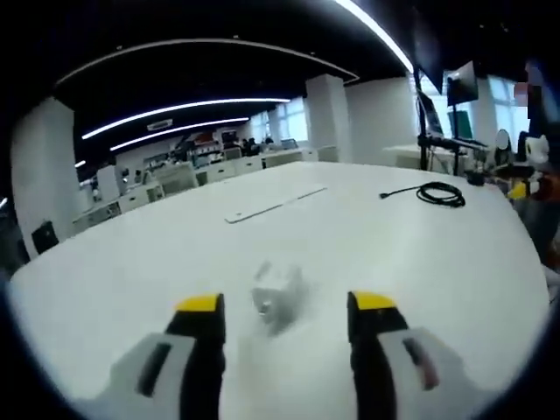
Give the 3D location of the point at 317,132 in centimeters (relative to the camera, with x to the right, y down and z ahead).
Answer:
(83.6, -193.6, 431.3)

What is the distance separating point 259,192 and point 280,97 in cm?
550.8

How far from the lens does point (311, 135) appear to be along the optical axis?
175.89 inches

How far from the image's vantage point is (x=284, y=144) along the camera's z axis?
13.771ft

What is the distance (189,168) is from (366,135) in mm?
4379

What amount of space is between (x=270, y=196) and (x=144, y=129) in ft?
21.587

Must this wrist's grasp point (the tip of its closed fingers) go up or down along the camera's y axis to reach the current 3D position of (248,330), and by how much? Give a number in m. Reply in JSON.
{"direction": "down", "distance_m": 0.055}

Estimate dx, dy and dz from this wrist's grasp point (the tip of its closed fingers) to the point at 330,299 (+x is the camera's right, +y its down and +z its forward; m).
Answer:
(0.047, 0.035, 0.033)

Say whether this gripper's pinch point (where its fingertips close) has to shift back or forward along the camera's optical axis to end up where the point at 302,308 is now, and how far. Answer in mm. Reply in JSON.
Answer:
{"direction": "forward", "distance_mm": 29}

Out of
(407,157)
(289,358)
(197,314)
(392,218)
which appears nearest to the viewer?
(197,314)

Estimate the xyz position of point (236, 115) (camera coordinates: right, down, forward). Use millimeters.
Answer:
(-1674, -3352, 5795)

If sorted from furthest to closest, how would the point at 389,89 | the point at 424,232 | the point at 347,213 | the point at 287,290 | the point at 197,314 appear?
the point at 389,89 > the point at 347,213 > the point at 424,232 > the point at 287,290 > the point at 197,314

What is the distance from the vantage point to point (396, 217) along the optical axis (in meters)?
0.288

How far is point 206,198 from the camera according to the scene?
639mm

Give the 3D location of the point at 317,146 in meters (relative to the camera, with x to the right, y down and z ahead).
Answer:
(0.849, -1.608, 4.475)

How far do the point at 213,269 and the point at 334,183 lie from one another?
45.6cm

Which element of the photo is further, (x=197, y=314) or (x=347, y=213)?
(x=347, y=213)

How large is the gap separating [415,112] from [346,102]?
181.0cm

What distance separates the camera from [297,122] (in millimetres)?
5421

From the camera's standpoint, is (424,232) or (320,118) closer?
(424,232)

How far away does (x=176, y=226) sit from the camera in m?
0.403

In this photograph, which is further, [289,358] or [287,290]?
[287,290]

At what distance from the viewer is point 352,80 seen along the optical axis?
12.936 feet

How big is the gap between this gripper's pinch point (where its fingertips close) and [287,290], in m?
0.024

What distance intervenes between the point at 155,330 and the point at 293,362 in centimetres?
14.3

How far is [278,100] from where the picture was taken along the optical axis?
16.306 ft

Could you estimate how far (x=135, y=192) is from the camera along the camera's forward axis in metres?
1.559
